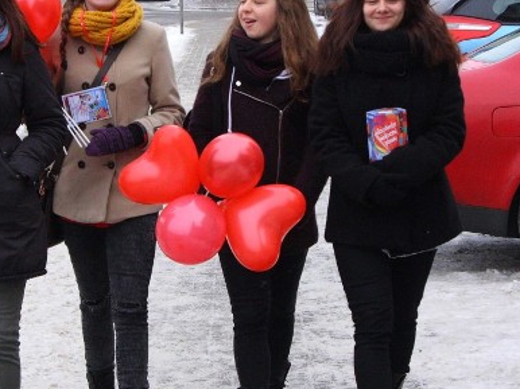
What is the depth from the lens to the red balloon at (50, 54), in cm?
502.3
